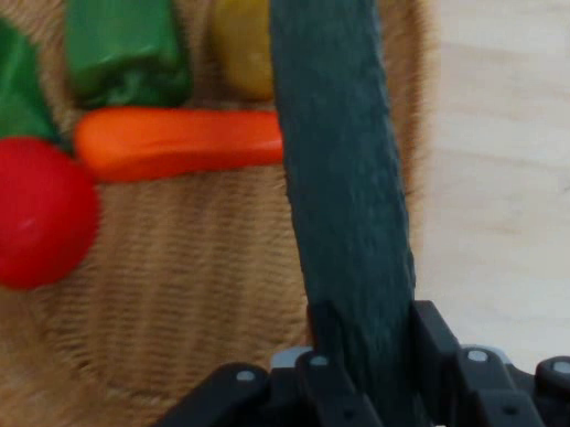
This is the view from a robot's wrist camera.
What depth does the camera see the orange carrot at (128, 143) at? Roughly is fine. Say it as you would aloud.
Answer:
Fifteen inches
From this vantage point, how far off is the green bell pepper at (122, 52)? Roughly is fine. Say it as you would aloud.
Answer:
Fourteen inches
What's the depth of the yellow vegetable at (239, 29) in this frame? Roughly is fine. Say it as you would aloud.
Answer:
Fifteen inches
